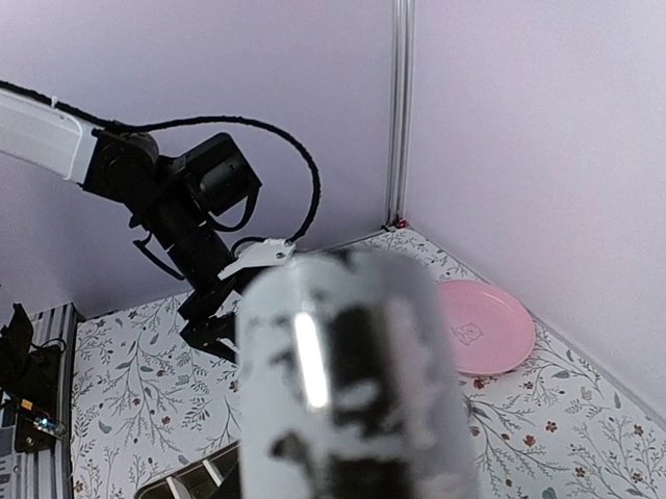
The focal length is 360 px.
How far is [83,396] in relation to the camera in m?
0.387

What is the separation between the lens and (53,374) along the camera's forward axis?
1.316 feet

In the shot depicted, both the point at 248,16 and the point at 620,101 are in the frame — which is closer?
the point at 620,101

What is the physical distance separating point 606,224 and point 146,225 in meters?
0.569

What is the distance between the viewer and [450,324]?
0.511 m

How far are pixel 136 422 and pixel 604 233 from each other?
67.3 centimetres

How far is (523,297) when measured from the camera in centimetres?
55.2

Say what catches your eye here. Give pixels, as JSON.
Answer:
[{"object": "clear jar", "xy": [348, 385]}]

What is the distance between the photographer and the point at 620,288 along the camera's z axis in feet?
1.257

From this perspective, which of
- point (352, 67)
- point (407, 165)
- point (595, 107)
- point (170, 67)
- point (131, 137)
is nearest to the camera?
point (131, 137)

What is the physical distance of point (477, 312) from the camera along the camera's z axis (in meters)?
0.529

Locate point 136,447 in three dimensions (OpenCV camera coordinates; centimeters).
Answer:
(-24.0, 24.4, 33.8)

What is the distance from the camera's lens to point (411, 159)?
28.80 inches

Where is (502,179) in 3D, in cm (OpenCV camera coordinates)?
(27.9, -11.3, 53.9)

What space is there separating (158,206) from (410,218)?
23.15 inches

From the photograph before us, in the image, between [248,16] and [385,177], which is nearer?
[248,16]

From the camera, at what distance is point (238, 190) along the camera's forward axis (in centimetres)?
33.8

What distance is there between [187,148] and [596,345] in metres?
0.735
